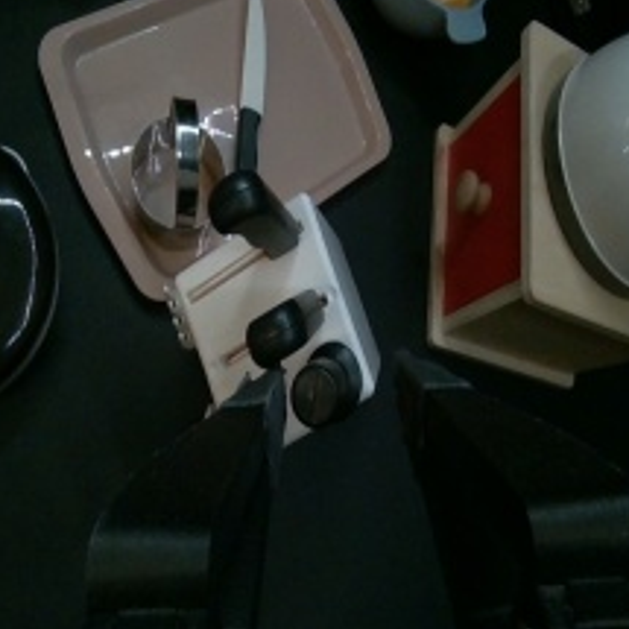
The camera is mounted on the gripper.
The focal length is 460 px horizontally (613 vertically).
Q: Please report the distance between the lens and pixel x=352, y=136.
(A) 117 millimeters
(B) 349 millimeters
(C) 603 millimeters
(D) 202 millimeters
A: (B)
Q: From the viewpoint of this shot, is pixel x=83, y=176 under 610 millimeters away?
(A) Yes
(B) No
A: (A)
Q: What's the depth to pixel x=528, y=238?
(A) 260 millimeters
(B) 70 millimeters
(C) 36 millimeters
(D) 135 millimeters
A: (A)
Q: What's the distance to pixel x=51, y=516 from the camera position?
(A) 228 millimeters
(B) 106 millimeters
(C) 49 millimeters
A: (A)
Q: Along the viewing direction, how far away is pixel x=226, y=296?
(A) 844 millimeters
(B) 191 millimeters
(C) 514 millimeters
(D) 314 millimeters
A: (B)
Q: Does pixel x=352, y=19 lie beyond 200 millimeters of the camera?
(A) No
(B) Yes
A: (B)
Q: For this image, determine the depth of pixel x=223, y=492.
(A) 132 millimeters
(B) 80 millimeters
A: (B)
